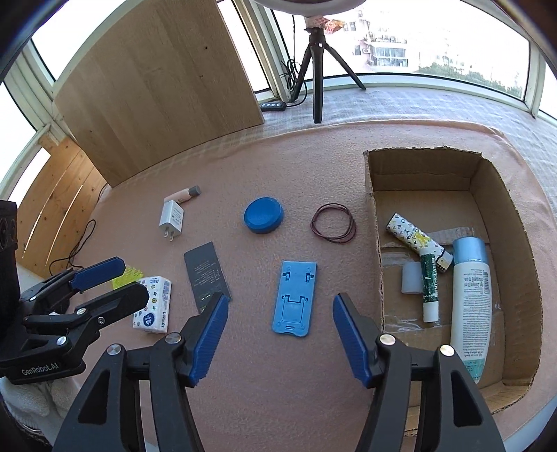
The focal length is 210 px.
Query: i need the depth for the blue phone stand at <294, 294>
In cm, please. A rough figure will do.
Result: 21 centimeters.
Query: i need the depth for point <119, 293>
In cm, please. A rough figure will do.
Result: 10 centimeters.
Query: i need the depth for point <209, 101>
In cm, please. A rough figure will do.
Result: 36 centimeters.
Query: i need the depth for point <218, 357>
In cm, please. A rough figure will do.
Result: 21 centimeters.
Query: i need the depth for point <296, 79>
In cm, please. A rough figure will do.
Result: 36 centimeters.
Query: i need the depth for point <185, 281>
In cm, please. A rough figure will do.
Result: 27 centimeters.
